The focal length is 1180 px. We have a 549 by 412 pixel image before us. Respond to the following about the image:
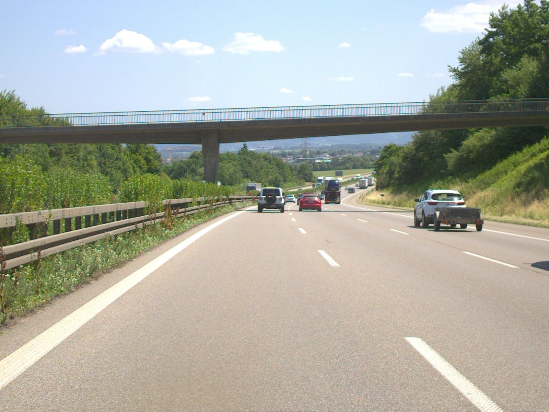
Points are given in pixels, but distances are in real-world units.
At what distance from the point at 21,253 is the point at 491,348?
7.56 metres

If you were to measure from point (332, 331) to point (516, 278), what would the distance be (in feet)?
27.6

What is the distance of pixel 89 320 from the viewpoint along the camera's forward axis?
43.0 feet

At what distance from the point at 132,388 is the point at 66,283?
301 inches

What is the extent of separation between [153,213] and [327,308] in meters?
19.4

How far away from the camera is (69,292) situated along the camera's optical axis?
53.3 feet

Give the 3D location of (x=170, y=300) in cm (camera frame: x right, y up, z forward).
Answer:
(-138, -124, 1560)

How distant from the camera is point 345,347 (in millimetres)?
11179

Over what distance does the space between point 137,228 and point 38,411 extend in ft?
70.2

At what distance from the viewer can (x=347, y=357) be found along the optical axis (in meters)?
10.5

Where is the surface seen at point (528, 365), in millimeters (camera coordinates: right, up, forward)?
(2215, -1379, 10273)

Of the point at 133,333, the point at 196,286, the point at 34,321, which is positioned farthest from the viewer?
the point at 196,286

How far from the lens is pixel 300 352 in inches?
426

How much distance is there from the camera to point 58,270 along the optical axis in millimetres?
17780

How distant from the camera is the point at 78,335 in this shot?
11.8 metres

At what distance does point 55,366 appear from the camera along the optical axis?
32.1 ft

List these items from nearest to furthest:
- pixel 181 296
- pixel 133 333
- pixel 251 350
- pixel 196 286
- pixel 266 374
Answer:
pixel 266 374 → pixel 251 350 → pixel 133 333 → pixel 181 296 → pixel 196 286

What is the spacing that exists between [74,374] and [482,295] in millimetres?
8725

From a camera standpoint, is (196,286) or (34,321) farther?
(196,286)

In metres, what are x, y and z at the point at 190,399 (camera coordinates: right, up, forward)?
(-0.60, -1.37, 8.42)

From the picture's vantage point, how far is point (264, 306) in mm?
14930

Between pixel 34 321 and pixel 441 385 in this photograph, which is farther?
pixel 34 321

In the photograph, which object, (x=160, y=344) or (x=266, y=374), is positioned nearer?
(x=266, y=374)
